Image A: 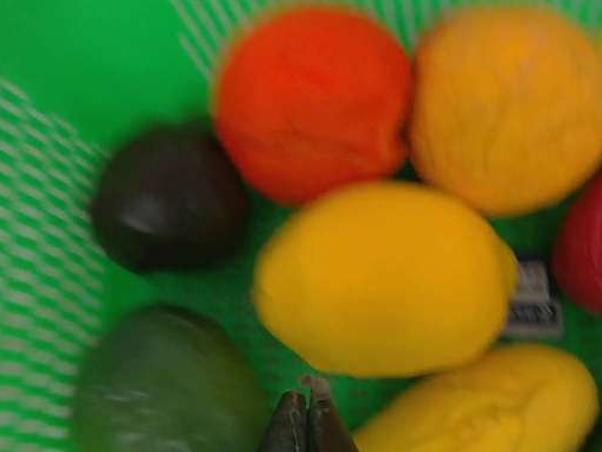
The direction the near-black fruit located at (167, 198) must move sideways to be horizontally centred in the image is right.
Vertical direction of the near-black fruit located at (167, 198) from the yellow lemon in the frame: up
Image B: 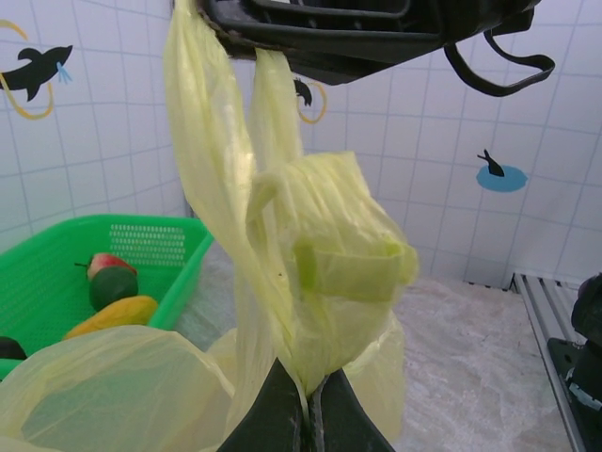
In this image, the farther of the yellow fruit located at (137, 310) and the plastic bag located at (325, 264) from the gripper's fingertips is the yellow fruit.
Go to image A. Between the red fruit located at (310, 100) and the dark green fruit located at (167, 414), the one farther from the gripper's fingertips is the red fruit.
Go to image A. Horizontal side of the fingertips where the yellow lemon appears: right
